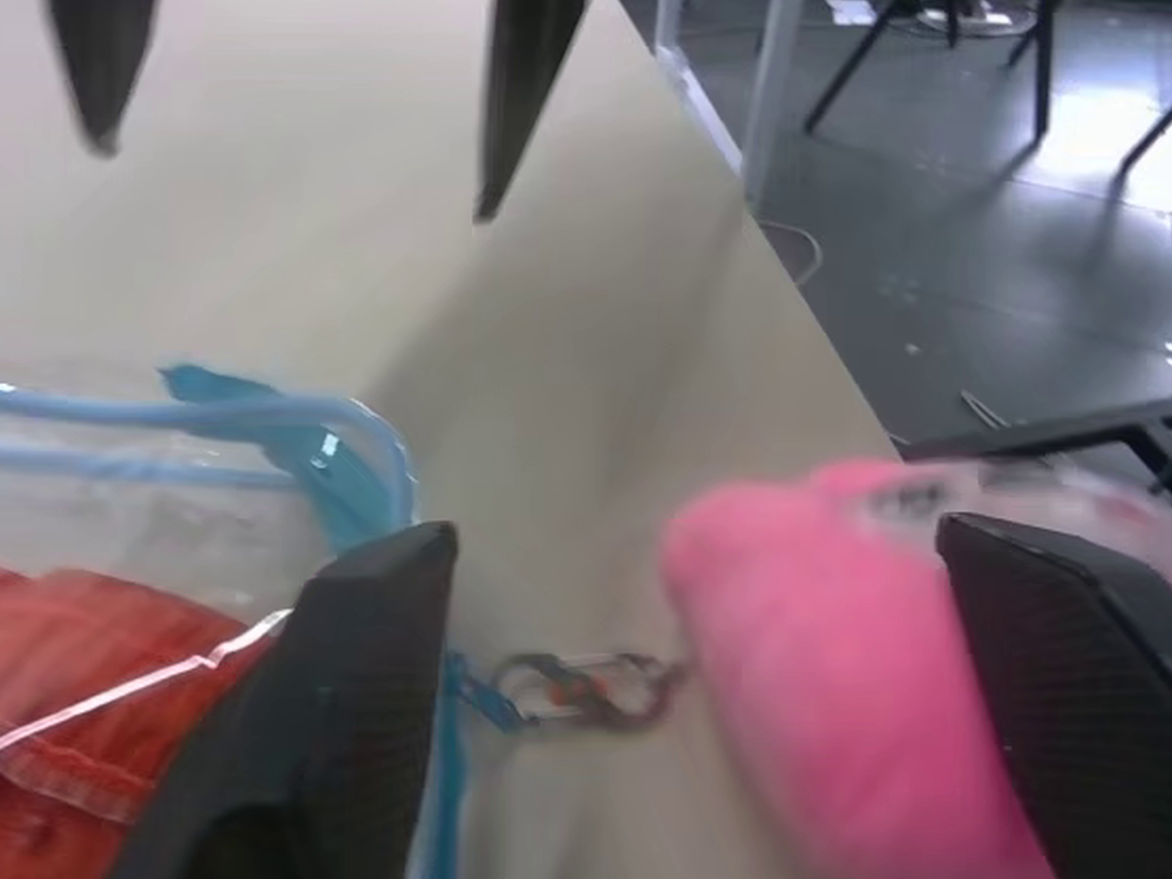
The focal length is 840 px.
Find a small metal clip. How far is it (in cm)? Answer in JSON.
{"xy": [622, 690], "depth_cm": 14.5}
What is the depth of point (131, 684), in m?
0.131
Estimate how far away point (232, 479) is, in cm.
17.3
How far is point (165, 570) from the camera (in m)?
0.156
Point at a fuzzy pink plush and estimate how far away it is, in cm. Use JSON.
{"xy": [806, 584], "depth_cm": 11.1}
